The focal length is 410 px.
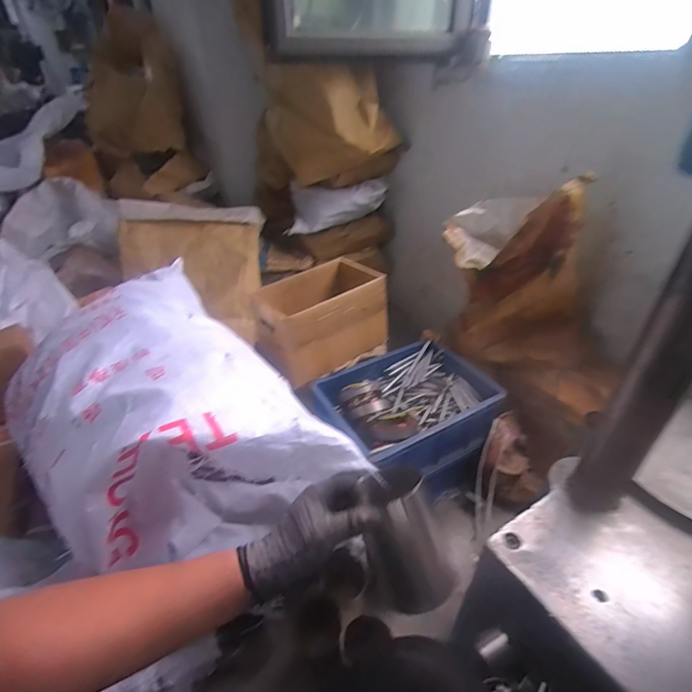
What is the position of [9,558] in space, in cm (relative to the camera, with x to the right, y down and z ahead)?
(-65.6, 41.5, 79.3)

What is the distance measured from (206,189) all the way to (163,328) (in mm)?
1263

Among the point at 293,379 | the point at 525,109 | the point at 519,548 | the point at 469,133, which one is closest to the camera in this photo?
the point at 519,548

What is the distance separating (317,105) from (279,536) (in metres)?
1.461

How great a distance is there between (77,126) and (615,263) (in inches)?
87.65

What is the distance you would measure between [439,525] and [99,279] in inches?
61.42

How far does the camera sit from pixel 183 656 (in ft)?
2.071

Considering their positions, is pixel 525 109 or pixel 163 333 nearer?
pixel 163 333

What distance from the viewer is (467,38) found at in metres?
1.234

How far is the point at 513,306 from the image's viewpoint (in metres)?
1.063

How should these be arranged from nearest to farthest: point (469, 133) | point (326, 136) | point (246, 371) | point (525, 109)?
point (246, 371)
point (525, 109)
point (469, 133)
point (326, 136)

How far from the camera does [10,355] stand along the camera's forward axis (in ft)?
3.510

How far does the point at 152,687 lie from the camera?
1.987ft

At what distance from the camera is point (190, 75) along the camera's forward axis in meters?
1.813

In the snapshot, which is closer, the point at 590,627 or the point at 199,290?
the point at 590,627

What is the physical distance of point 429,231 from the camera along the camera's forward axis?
1.531 meters

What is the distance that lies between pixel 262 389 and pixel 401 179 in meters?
1.179

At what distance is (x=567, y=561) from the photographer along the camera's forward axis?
0.509 m

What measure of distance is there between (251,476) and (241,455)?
6.1 cm

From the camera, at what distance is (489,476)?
102.9 centimetres

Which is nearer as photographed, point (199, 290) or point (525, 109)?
point (525, 109)

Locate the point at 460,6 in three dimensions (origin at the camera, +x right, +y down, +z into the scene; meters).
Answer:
(0.343, -1.014, 1.216)

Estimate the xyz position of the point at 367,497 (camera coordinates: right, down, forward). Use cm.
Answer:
(2.4, 17.1, 46.0)
